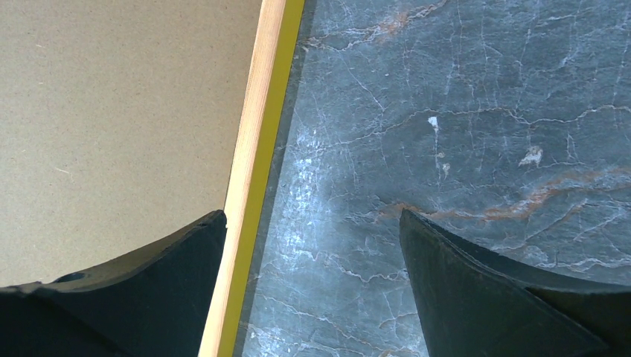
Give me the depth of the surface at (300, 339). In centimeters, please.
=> 21.2
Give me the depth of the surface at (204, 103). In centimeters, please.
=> 21.9
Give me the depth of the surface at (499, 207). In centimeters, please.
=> 15.8
